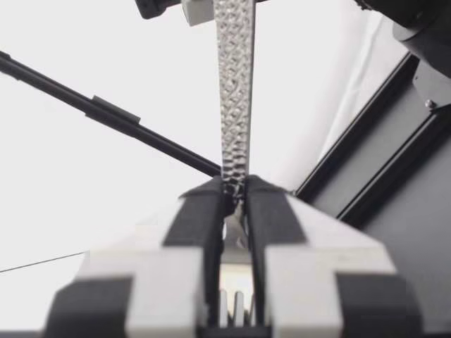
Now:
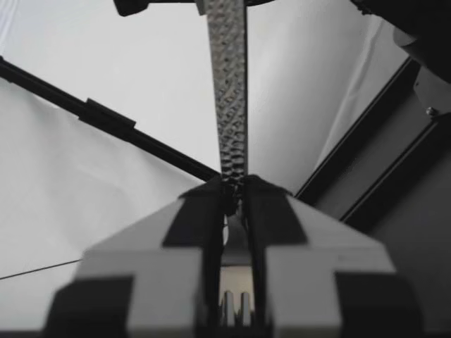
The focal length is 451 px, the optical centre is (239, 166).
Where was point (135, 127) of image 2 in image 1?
[140, 123]
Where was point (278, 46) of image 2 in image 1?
[280, 42]
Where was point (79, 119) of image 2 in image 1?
[86, 115]
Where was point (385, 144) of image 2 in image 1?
[386, 137]
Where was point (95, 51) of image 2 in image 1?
[100, 48]
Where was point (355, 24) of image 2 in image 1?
[356, 20]
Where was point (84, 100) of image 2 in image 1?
[90, 97]
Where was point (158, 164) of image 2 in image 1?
[163, 159]
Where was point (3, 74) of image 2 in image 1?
[11, 72]
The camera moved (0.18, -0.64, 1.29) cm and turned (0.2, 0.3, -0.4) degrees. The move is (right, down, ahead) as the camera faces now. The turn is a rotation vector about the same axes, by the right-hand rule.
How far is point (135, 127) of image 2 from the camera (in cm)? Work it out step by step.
In image 1: (140, 123)
Lens distortion: small
With the camera's turn undone = (140, 123) rotated by (-0.2, -0.3, 0.4) degrees = (138, 124)
Disparity in x = 138 - 135 = 3 px, too small to triangulate
Depth ~ 80.9 cm
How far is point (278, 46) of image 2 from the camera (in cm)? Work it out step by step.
In image 1: (280, 42)
Lens distortion: small
With the camera's turn undone = (280, 42) rotated by (-0.2, -0.3, 0.4) degrees = (278, 44)
Disparity in y = 44 - 46 = -2 px, too small to triangulate
Depth ~ 85.3 cm
